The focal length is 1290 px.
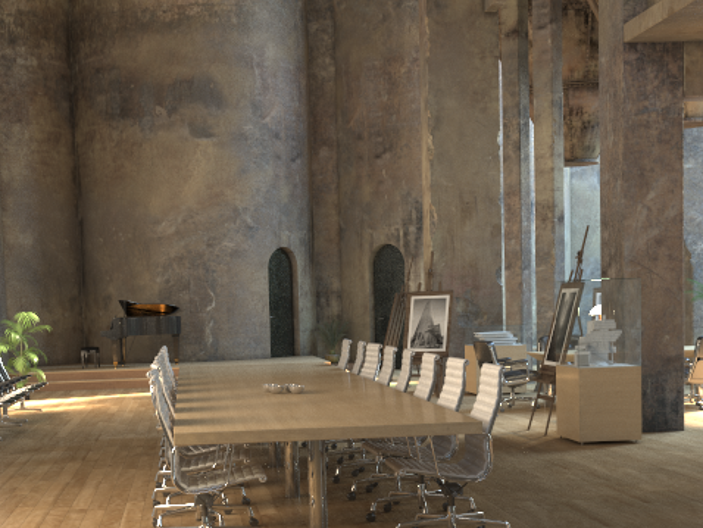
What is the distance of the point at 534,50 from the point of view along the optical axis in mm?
19653

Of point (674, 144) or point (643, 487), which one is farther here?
point (674, 144)

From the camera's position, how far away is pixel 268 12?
26949 millimetres

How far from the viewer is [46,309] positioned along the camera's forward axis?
86.5ft

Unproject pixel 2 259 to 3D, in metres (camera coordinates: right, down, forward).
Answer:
(-6.95, -0.10, 25.51)

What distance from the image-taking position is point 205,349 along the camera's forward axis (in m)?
26.0

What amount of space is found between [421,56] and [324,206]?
8.16 meters

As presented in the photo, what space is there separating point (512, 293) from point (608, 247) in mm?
7608

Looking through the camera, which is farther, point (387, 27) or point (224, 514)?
point (387, 27)

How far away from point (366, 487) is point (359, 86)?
62.4 feet

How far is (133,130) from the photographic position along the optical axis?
2628 cm

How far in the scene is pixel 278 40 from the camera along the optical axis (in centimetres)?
2713

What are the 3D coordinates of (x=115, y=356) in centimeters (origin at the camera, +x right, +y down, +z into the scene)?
(-445, 173, 2413)

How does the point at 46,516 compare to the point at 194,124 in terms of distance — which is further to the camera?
the point at 194,124

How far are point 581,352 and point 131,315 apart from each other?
363 inches

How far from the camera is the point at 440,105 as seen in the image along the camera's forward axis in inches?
794

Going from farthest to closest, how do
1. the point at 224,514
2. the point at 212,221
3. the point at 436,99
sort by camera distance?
the point at 212,221 > the point at 436,99 > the point at 224,514

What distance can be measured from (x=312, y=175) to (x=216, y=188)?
290 centimetres

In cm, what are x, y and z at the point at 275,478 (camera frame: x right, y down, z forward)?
(-61, 173, 1034)

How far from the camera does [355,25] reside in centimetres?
2782

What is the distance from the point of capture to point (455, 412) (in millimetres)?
7300

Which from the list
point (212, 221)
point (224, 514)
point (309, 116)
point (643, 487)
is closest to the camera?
point (224, 514)

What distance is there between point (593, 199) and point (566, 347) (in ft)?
67.6
